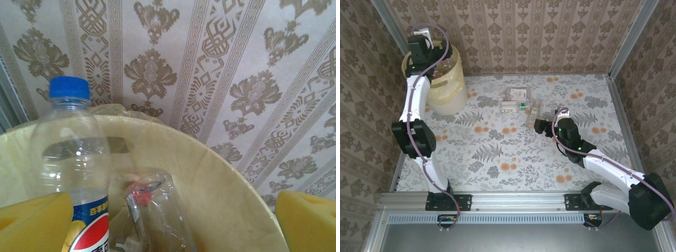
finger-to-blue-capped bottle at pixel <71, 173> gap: 96 millimetres
